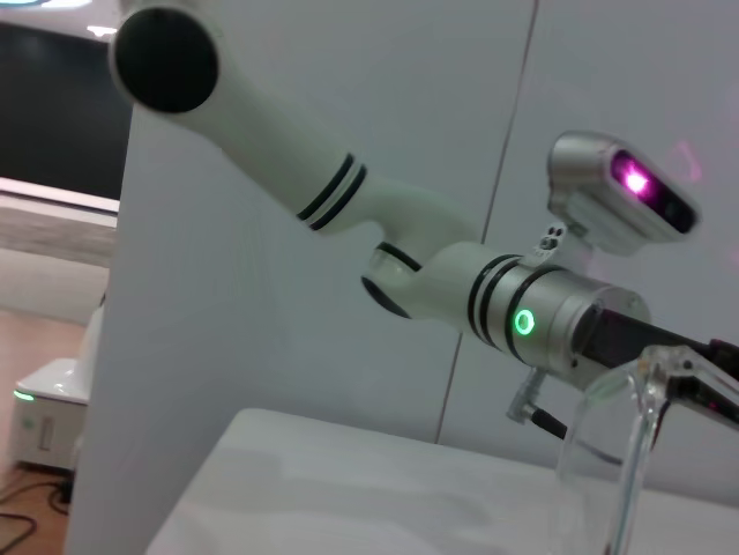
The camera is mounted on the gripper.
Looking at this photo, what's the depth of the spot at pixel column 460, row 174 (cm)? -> 73.3 centimeters
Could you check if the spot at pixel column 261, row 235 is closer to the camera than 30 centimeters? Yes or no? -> no
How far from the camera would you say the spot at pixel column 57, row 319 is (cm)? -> 343.8 centimeters
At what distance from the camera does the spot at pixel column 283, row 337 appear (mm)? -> 760 millimeters
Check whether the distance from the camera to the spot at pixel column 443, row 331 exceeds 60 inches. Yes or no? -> no
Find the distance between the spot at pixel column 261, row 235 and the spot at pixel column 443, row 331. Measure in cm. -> 22.2 centimeters
